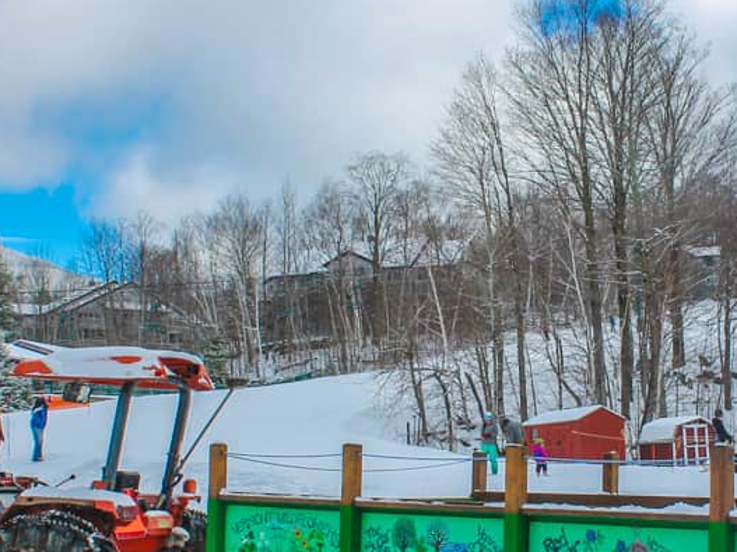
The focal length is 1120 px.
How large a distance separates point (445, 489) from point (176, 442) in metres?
12.3

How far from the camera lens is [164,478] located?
8551mm

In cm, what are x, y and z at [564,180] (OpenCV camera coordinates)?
(660, -320, 3756)

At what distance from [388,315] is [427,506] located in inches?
1781

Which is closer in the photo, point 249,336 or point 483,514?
point 483,514

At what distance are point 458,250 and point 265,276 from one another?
24100 mm

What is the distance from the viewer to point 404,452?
30548 mm

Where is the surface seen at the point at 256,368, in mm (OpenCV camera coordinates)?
(-6032, 5074, 61981)

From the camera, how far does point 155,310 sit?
73.5 m

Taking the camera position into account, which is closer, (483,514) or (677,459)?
(483,514)

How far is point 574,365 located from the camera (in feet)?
137

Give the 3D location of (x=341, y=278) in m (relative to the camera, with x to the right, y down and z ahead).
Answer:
(-1.39, 0.18, 62.41)

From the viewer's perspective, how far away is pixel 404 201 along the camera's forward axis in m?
57.1

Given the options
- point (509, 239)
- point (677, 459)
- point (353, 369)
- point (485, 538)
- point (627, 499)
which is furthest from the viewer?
point (353, 369)

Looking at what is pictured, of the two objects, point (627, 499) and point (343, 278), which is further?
point (343, 278)

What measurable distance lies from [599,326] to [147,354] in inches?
1133

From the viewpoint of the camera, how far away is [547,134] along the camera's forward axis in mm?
37612

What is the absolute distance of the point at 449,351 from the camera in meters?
41.7

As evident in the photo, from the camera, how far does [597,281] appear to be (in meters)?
35.3

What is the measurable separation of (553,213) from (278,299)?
1246 inches

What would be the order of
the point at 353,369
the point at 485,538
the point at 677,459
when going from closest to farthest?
the point at 485,538, the point at 677,459, the point at 353,369

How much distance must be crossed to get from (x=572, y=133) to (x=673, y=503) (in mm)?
31042

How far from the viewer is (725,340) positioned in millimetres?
37829
